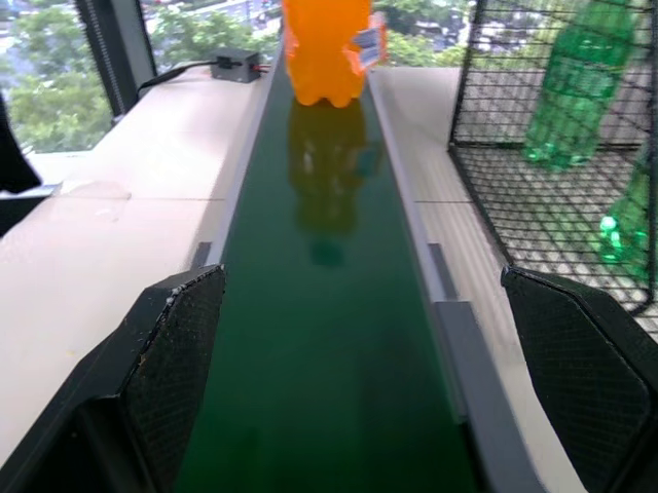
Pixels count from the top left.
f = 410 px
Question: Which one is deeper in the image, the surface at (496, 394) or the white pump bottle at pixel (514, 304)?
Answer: No white pump bottle in view

Question: How much is the distance from the surface at (109, 237) to the surface at (199, 283) (millimetres)? Say it as you would aloud.
Answer: Two hundred forty-eight millimetres

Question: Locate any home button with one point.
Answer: Not found

Question: Is there a bottle in view?
Answer: Yes

